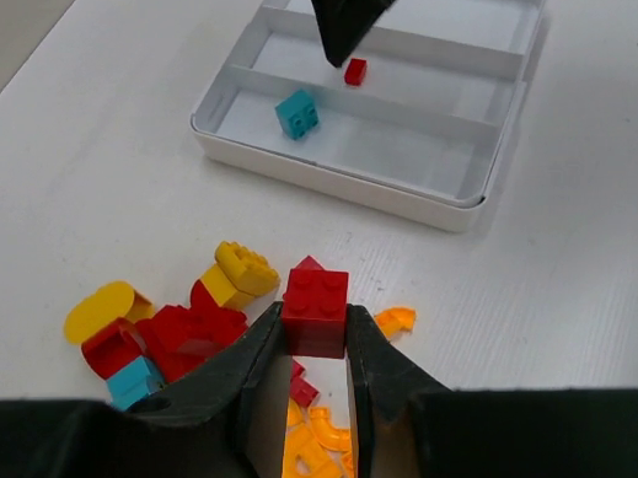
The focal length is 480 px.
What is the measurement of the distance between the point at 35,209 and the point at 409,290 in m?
0.369

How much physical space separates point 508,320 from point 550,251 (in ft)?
0.225

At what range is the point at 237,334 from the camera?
1.180 ft

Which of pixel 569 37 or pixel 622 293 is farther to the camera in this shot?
pixel 569 37

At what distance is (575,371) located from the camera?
34.5 centimetres

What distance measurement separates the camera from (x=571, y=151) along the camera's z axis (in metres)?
0.415

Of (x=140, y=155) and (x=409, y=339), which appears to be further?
(x=140, y=155)

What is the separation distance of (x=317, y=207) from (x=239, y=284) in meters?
0.111

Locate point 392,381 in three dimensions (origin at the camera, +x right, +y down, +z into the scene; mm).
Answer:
(13, 25, 83)

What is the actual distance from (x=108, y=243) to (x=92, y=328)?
0.103m

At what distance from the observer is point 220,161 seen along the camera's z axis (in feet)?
1.519

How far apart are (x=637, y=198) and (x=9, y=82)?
645 mm

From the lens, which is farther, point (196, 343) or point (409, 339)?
point (409, 339)

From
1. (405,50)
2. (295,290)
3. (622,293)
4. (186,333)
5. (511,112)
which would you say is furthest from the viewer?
(405,50)

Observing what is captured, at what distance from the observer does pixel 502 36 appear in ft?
1.549

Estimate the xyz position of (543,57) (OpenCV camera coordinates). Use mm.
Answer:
(216, -174, 459)

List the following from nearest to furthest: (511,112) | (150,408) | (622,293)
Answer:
1. (150,408)
2. (622,293)
3. (511,112)

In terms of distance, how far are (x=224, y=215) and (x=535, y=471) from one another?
0.428m

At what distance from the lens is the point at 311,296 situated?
123mm

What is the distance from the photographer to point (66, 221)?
0.467 m

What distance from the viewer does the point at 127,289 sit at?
0.385m

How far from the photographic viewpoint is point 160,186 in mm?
467

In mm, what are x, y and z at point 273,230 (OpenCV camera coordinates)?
(-40, -7, 430)
